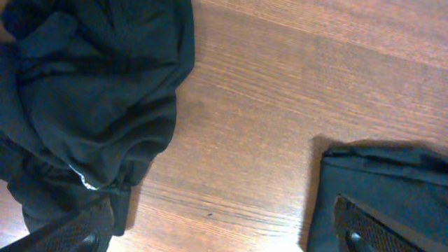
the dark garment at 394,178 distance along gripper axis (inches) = 6.3
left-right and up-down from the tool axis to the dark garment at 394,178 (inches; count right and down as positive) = [+8.7, +4.6]
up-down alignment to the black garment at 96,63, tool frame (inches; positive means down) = -0.9
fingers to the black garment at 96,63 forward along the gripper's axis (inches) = 7.5
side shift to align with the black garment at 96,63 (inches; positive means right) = -5.7
